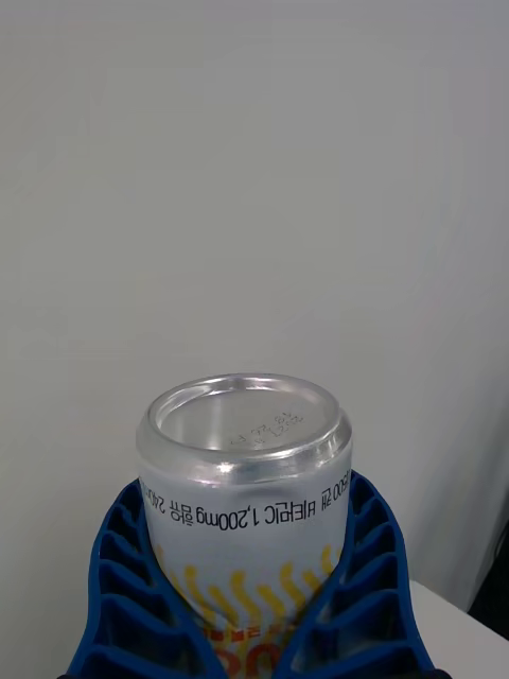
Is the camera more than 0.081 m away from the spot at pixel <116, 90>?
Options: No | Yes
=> Yes
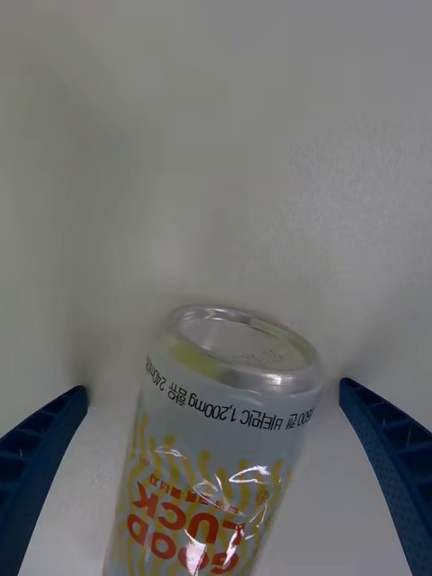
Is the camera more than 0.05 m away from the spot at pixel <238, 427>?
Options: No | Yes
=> Yes
